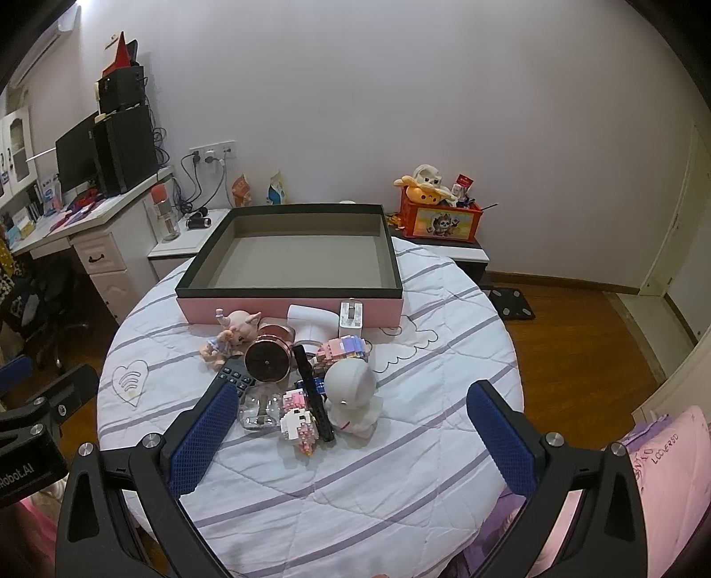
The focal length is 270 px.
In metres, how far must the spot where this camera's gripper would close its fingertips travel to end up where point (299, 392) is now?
0.126

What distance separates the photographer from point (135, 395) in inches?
9.45

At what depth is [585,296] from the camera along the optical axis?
1544 mm

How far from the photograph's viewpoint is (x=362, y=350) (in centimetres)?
26.0

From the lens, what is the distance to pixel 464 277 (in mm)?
412

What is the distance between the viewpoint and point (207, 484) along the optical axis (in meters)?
0.186

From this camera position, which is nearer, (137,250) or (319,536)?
(319,536)

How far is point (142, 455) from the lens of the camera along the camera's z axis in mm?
54

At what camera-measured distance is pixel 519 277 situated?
154.0cm

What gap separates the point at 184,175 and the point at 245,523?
1448 mm

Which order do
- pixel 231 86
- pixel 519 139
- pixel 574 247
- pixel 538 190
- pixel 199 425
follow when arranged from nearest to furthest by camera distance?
1. pixel 199 425
2. pixel 231 86
3. pixel 519 139
4. pixel 538 190
5. pixel 574 247

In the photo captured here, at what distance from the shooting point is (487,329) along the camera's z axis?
333mm

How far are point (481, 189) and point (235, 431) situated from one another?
4.633 feet

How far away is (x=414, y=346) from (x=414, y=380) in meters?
0.047

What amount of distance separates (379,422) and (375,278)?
0.715 feet

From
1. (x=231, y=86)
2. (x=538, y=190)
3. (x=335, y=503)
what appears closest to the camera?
(x=335, y=503)

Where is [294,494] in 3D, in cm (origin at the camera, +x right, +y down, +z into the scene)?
(-4.7, 16.2, 19.0)

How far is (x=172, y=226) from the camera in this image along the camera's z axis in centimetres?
100.9

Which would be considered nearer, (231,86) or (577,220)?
(231,86)

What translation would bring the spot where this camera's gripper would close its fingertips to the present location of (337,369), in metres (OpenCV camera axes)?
(-0.012, 0.017, 0.094)

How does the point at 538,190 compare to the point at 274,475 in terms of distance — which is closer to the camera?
the point at 274,475

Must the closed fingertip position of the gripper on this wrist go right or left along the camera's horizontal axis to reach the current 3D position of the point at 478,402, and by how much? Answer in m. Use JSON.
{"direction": "right", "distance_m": 0.050}

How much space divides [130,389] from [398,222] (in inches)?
45.98

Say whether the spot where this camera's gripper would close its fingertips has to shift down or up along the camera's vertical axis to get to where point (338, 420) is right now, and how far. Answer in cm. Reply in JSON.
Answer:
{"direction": "down", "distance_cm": 6.3}

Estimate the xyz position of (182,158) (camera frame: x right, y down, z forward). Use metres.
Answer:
(-0.828, -0.724, 1.029)

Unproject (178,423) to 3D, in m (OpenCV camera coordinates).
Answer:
(-0.056, 0.039, 0.071)

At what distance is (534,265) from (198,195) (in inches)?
79.65
